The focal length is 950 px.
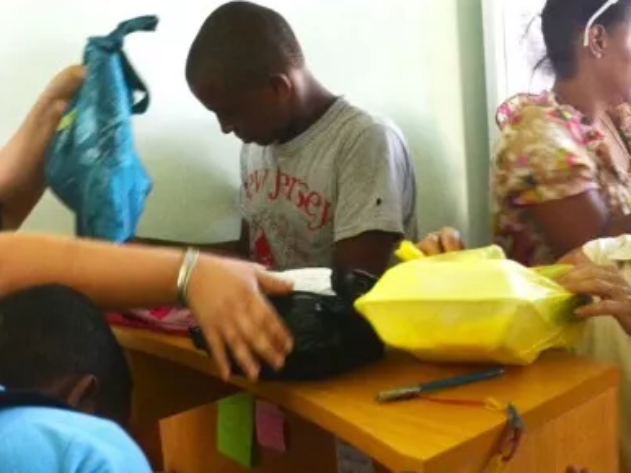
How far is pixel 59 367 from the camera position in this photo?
93 centimetres

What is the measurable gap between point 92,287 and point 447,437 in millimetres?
461

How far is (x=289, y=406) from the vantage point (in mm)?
1044

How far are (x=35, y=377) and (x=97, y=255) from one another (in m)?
0.21

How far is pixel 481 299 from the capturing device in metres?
0.95

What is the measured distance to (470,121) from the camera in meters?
2.19

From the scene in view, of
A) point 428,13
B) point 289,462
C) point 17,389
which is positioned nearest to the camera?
point 17,389

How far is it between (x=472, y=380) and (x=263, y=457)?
2.09 ft

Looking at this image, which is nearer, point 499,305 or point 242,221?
point 499,305

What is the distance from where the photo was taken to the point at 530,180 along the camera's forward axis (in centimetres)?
163

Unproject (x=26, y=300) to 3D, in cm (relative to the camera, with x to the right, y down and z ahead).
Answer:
(-30, 7, 96)

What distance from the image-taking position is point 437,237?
3.95ft

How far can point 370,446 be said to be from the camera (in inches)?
34.2

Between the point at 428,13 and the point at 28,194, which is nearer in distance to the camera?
the point at 28,194

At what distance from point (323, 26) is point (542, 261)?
81 centimetres

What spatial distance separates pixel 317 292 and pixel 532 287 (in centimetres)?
25

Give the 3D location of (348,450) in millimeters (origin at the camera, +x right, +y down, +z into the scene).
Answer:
(44, 288, 1267)

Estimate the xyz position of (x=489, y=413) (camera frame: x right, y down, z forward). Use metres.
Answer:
(0.16, 0.17, 0.89)

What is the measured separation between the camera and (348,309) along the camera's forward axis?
1.07m

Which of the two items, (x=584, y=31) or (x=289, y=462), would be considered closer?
(x=289, y=462)

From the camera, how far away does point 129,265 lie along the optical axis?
1086mm

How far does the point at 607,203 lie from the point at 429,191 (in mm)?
635

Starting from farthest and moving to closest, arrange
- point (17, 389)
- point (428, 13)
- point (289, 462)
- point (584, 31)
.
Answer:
point (428, 13) → point (584, 31) → point (289, 462) → point (17, 389)
